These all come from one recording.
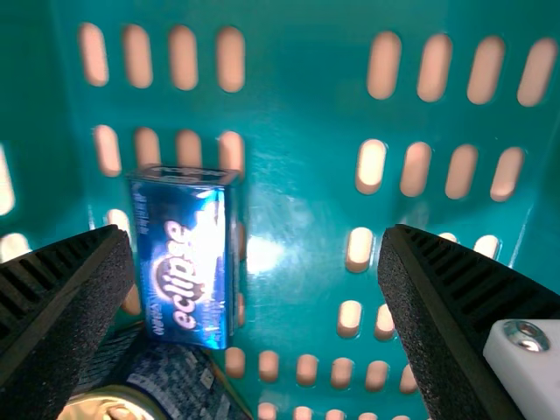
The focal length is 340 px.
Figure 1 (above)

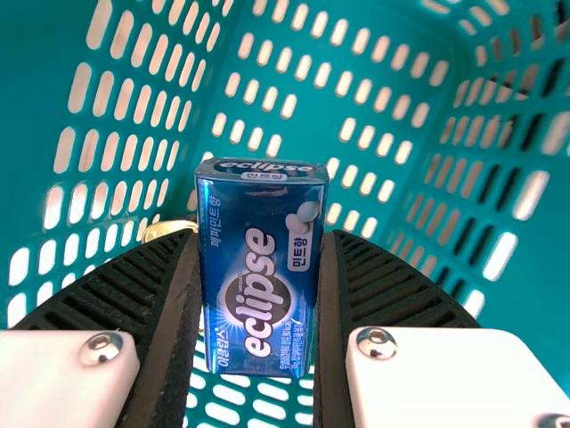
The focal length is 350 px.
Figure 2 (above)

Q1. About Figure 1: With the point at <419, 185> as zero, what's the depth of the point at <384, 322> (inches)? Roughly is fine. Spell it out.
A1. one inch

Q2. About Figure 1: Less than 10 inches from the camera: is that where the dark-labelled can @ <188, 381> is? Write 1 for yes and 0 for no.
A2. 1

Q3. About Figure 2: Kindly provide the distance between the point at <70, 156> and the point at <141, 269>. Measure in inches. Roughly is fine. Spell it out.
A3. five inches

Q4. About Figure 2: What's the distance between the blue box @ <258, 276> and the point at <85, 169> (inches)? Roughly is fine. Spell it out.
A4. six inches

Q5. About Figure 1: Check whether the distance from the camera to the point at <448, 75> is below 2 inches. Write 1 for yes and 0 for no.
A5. 0

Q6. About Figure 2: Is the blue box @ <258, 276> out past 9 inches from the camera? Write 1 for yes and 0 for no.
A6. 0

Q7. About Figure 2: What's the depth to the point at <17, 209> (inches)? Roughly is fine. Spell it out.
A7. seven inches

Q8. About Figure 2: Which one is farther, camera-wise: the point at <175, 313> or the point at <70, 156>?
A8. the point at <70, 156>

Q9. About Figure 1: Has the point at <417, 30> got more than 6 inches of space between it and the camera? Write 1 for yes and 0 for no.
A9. 0

